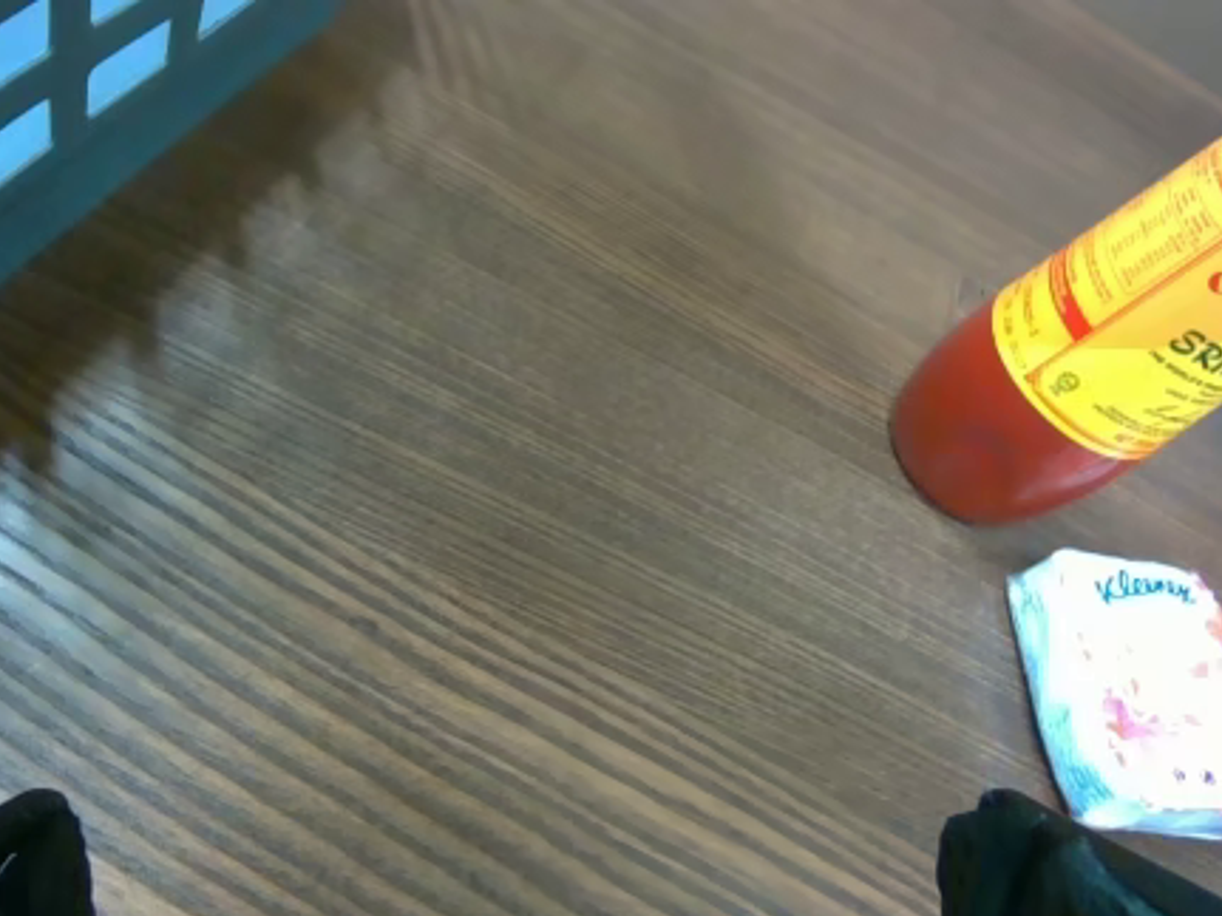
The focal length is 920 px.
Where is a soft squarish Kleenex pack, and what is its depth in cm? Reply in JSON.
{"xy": [1161, 741], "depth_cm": 23.4}
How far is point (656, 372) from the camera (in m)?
0.271
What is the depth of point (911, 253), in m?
0.343
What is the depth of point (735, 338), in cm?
28.9
